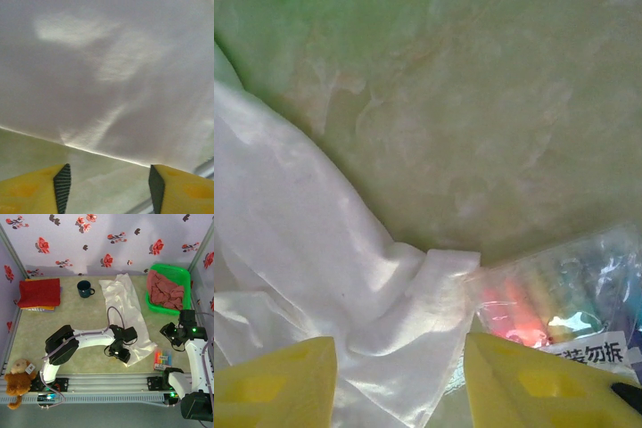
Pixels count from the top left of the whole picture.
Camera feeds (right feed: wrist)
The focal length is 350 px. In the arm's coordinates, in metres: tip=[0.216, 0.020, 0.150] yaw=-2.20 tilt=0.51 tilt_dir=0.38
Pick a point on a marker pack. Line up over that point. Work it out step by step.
Marker pack: at (570, 308)
Where the gripper would land: (494, 236)
Offset right in the picture: about 0.044 m
Offset up in the picture: about -0.036 m
Picture right, in the arm's axes = (cos(yaw), sin(yaw)) = (cos(-2.20), sin(-2.20)) = (-0.589, -0.808)
Picture up, in the arm's axes = (-sin(yaw), cos(yaw)) = (0.808, -0.589)
Move = offset right * picture right + offset up * picture up = 0.044 * (-0.589, -0.808) + (-0.036) * (0.808, -0.589) = (-0.055, -0.014) m
Goal = tip + move = (0.216, 0.020) + (-0.055, -0.014) = (0.161, 0.006) m
Length of the move = sqrt((-0.055)^2 + (-0.014)^2) = 0.057 m
Lined up already (within 0.02 m)? 0.057 >= 0.02, so no
